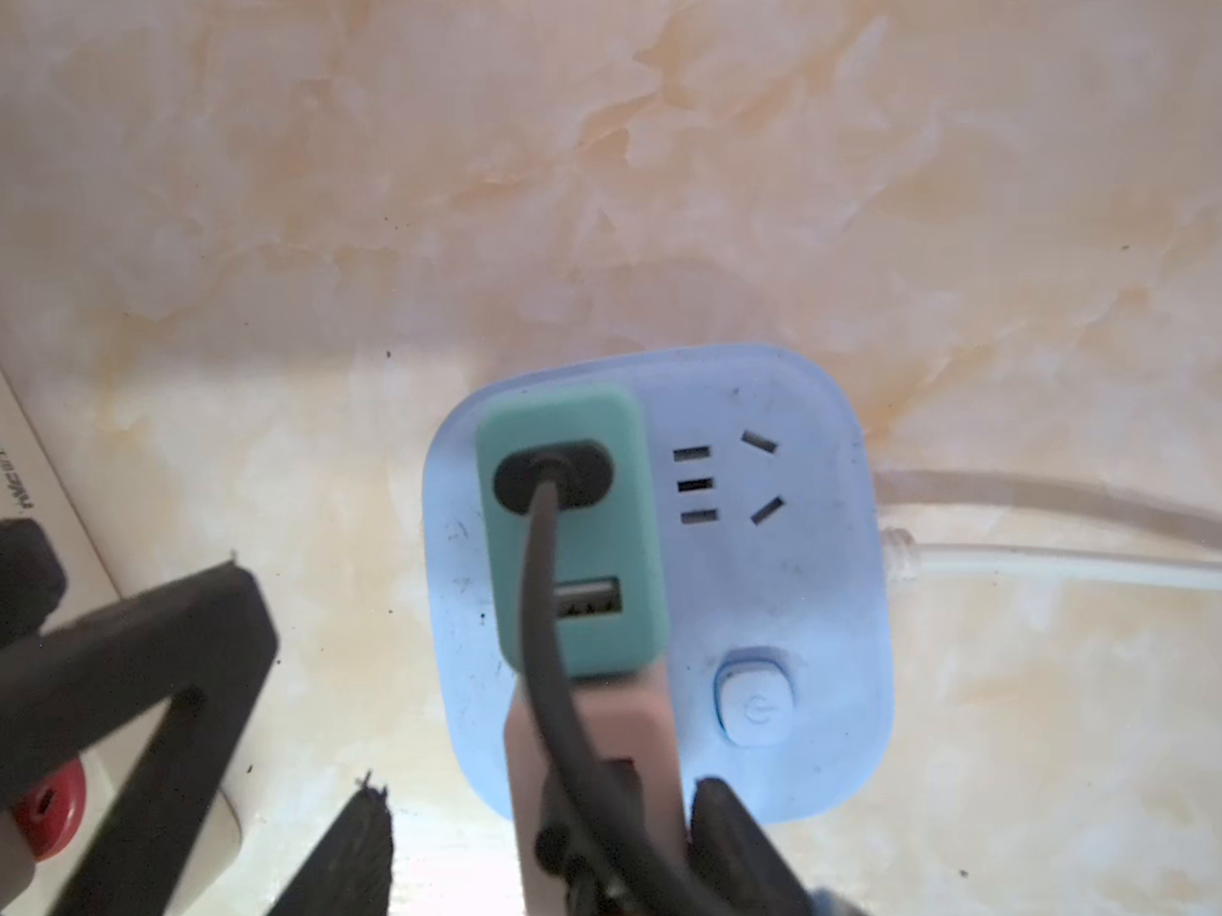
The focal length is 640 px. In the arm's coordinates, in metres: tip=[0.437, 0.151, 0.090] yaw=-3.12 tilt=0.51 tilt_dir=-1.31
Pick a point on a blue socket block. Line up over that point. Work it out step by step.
Blue socket block: pixel (784, 554)
Spot straight below the gripper: (542, 825)
Error right in the picture ~ 0.046 m
Error up in the picture ~ 0.034 m
Picture right, in the arm's axes = (cos(yaw), sin(yaw)) = (cos(-3.12), sin(-3.12)) = (-1.000, -0.022)
Picture up, in the arm's axes = (-sin(yaw), cos(yaw)) = (0.022, -1.000)
Move = error right * picture right + error up * picture up = 0.046 * (-1.000, -0.022) + 0.034 * (0.022, -1.000) = (-0.045, -0.035) m
Goal = tip + move = (0.437, 0.151) + (-0.045, -0.035) = (0.392, 0.116) m
Distance to move = sqrt((-0.045)**2 + (-0.035)**2) = 0.057 m
Lined up to begin with (within 0.02 m)? 0.057 >= 0.02, so no
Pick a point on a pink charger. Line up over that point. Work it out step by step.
Pink charger: pixel (640, 730)
Spot straight below the gripper: (542, 825)
Error right in the picture ~ 0.014 m
Error up in the picture ~ 0.015 m
Picture right, in the arm's axes = (cos(yaw), sin(yaw)) = (cos(-3.12), sin(-3.12)) = (-1.000, -0.022)
Picture up, in the arm's axes = (-sin(yaw), cos(yaw)) = (0.022, -1.000)
Move = error right * picture right + error up * picture up = 0.014 * (-1.000, -0.022) + 0.015 * (0.022, -1.000) = (-0.014, -0.015) m
Goal = tip + move = (0.437, 0.151) + (-0.014, -0.015) = (0.423, 0.136) m
Distance to move = sqrt((-0.014)**2 + (-0.015)**2) = 0.021 m
Lined up to begin with (within 0.02 m)? 0.021 >= 0.02, so no
